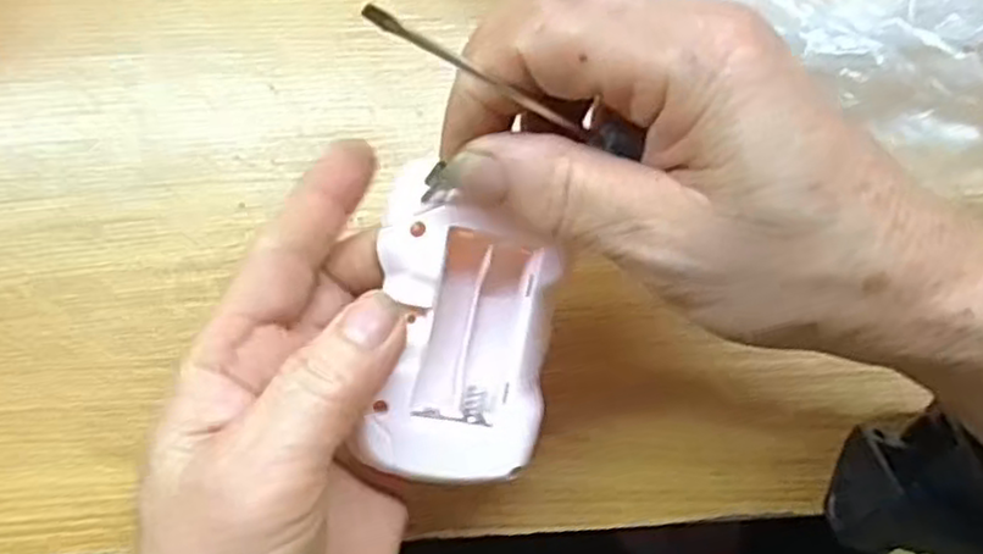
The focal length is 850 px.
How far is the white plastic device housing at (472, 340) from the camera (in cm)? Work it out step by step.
Edges: (430, 157), (380, 472)
True size ≈ 8.8 cm
Apparent size = √((430 - 380)² + (472 - 157)²) = 319 px
Distance = focal length · true size / apparent size = 850 · 8.8 / 319 = 23.4 cm
